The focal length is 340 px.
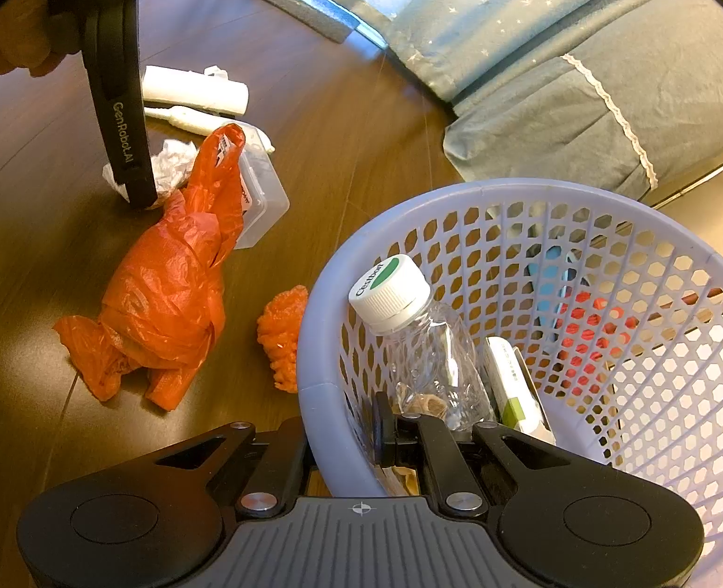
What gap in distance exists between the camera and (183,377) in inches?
7.33

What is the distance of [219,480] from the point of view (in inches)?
2.27

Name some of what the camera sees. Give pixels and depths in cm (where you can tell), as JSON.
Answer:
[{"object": "lilac mesh basket", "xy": [315, 358]}, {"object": "clear bottle", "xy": [423, 348]}, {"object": "tissue", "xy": [172, 161], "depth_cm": 23.0}, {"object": "small carton", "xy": [512, 386]}]

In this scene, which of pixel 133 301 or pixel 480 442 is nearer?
pixel 480 442

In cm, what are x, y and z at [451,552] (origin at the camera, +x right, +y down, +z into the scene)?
(1.4, 3.9, 4.0)

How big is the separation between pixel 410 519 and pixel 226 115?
1.279ft

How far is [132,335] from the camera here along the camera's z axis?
15.4 centimetres

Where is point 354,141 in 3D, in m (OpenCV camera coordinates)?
(-0.009, -0.232, 0.490)

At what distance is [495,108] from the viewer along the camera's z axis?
70.4 centimetres

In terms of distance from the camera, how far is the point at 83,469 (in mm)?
137

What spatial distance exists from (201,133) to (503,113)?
0.68 metres

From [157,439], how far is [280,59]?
1.875ft

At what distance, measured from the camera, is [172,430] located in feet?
0.62

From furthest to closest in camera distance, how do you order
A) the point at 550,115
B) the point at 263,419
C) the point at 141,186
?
the point at 550,115 > the point at 263,419 > the point at 141,186

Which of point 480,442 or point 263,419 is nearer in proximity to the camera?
point 480,442

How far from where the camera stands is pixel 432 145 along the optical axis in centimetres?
70.8

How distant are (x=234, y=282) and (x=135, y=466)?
22.3cm

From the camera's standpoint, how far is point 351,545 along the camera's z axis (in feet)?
0.14
